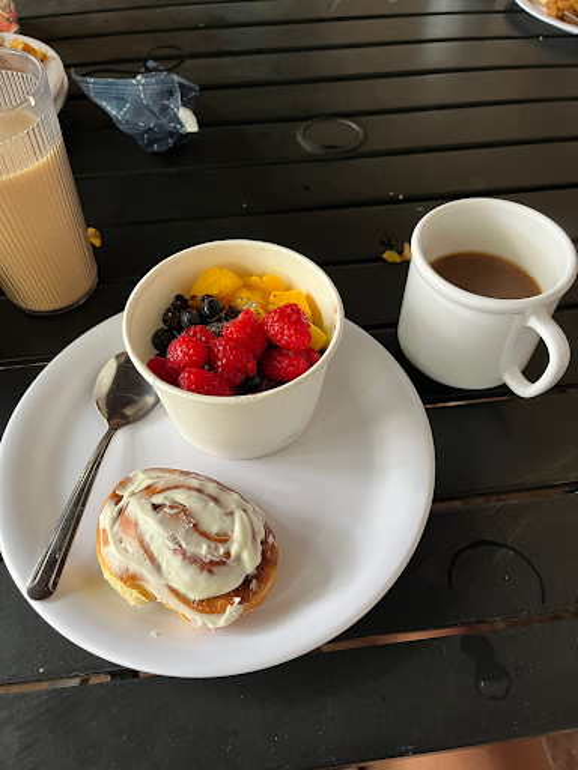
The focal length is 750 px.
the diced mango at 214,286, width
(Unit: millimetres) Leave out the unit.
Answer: 22
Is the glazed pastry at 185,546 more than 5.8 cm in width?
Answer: yes
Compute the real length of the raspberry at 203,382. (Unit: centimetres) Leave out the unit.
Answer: 2.9
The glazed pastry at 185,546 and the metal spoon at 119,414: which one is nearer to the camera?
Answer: glazed pastry
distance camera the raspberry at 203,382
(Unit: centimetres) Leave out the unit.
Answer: 37.6
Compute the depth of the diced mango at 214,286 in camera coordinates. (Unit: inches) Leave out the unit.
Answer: 16.9
